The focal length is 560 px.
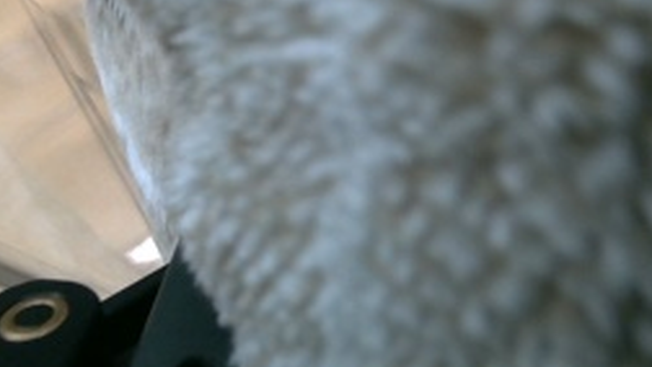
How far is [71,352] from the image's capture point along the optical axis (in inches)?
2.49

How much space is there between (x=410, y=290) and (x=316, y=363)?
1.2 cm

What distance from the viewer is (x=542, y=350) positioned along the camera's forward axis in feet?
0.161

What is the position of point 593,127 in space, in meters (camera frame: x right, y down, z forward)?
(0.022, -0.005, 0.045)

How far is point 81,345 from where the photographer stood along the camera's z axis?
0.065 meters

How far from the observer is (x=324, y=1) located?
50mm

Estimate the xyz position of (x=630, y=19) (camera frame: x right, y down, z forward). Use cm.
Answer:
(2.4, -1.3, 4.3)

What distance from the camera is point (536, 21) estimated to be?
0.045 m

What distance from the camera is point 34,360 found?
6.2 cm

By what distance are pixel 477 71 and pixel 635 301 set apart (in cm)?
2.3

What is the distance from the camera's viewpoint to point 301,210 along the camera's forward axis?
2.13 inches

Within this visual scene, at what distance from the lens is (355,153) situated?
0.051 meters

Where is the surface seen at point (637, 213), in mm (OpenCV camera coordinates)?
(25, 2, 46)

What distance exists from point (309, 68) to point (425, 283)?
22 millimetres

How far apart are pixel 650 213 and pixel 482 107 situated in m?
0.016

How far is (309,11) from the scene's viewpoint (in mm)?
51

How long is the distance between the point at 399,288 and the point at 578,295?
1.5 cm
